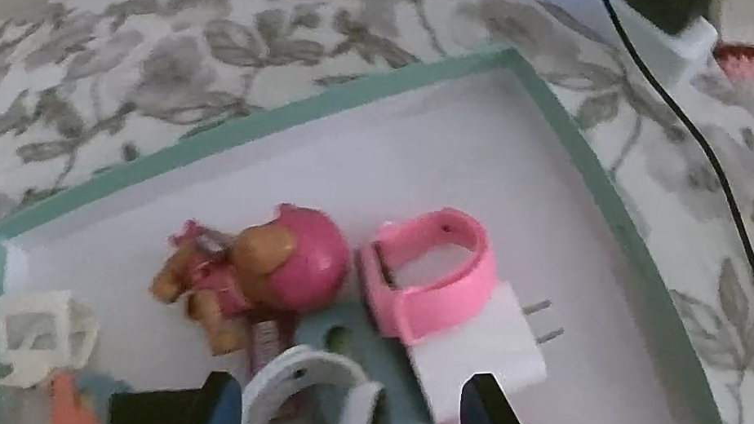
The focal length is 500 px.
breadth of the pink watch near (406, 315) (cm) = 4.4
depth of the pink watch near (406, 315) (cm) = 15.6
